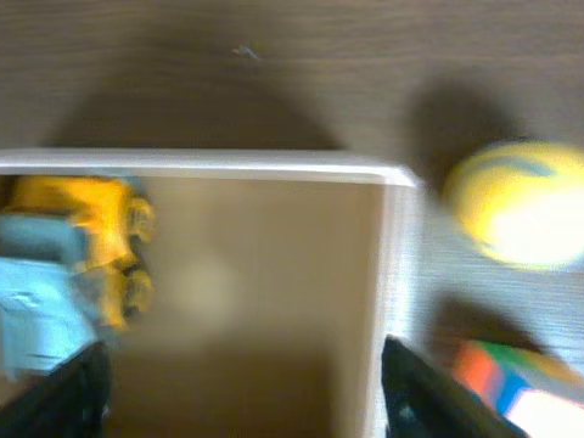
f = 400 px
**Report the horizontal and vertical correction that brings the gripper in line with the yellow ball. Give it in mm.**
right by 121, then up by 13

